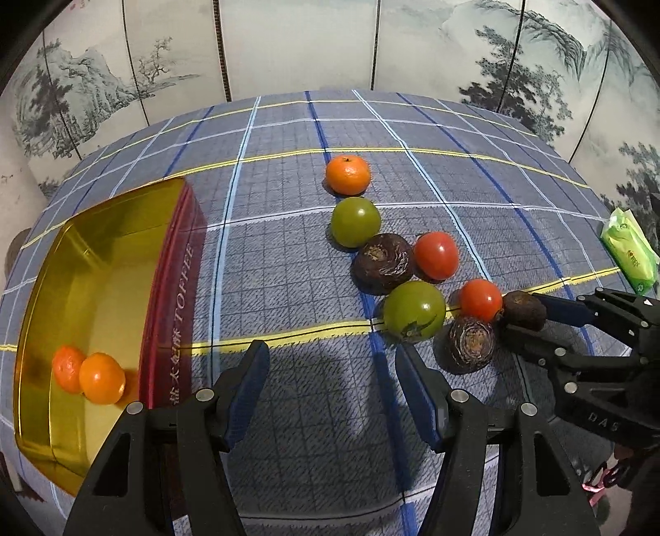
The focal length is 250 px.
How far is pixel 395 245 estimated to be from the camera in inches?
6.01

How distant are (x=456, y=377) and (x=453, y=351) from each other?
22 mm

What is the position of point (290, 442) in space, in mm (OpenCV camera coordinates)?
(-22, 87, 114)

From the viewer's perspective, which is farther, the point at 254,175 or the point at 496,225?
the point at 254,175

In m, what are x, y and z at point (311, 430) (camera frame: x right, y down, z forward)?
(-0.010, 0.081, 0.118)

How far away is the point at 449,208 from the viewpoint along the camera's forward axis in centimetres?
21.8

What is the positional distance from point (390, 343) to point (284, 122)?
348mm

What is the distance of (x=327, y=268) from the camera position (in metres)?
0.177

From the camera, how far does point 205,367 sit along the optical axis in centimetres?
13.6

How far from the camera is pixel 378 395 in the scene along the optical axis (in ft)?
0.425

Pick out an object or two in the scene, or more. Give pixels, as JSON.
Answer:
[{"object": "green packet", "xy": [629, 254]}]

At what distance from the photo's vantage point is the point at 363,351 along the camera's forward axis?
0.144 meters

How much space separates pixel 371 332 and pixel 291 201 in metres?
0.135

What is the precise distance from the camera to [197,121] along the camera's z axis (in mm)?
365

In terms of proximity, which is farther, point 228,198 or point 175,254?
point 228,198

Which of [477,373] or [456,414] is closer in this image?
[456,414]

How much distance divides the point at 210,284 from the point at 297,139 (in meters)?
0.223

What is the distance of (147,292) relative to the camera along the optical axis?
162mm
